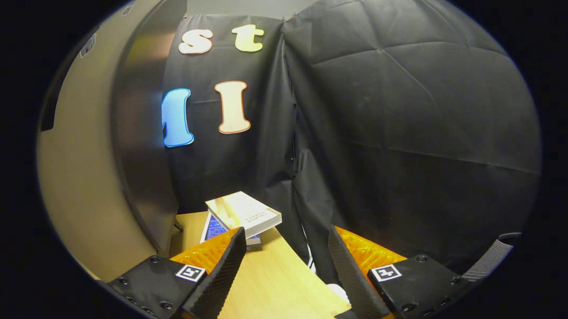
Q: Give an estimate of the distance between pixel x=407, y=71 and pixel x=332, y=63.
(A) 47.7 cm
(B) 31.6 cm
A: B
Q: Determine whether pixel x=332, y=63 is positioned at a distance of less than 82 cm from the camera.
(A) Yes
(B) No
A: A
Q: distance pixel x=361, y=53 and pixel x=394, y=162
(A) 117.4 cm
(B) 72.2 cm
(C) 44.3 cm
A: C
